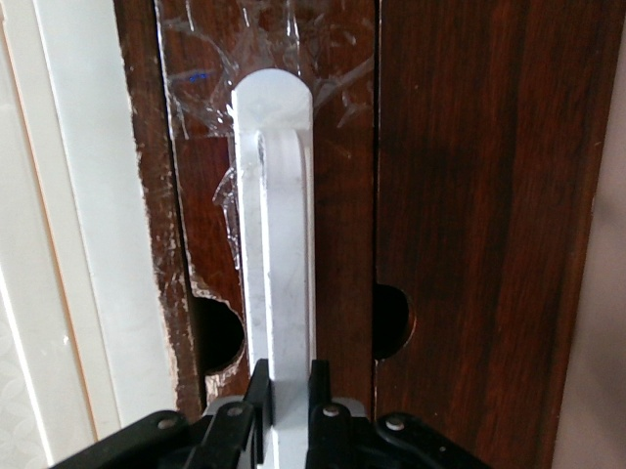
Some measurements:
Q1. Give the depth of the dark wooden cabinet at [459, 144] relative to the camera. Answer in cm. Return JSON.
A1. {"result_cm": 17.0}

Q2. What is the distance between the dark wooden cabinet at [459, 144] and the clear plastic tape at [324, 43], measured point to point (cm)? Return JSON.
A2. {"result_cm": 7.4}

